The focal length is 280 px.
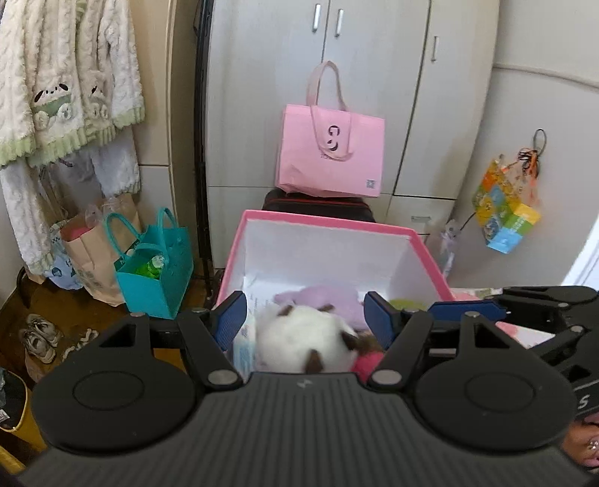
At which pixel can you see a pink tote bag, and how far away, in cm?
(331, 157), 80.3 cm

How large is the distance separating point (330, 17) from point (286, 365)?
0.894 meters

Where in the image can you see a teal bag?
(154, 270)

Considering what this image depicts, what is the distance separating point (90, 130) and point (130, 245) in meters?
0.435

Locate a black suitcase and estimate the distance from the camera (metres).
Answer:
[318,204], 0.846 metres

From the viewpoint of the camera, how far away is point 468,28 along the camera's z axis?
0.689 m

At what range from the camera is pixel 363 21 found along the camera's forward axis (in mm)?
680

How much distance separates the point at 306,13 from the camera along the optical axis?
0.652 m

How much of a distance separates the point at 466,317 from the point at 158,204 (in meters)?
1.177

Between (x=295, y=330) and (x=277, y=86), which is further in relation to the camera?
(x=277, y=86)

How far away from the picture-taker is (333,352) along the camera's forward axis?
0.186m

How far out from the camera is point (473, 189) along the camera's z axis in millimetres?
1010

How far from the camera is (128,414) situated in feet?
0.134

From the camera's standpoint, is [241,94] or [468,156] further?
[468,156]

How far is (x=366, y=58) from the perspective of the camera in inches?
29.64

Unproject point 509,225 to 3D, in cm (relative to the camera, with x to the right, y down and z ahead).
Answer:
(63.3, -1.8, 68.3)

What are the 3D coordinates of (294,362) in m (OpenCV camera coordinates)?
(-0.006, 0.090, 0.177)

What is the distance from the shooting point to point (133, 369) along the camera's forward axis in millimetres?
55

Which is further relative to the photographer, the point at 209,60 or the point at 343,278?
the point at 209,60

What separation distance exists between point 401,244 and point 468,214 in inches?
36.63
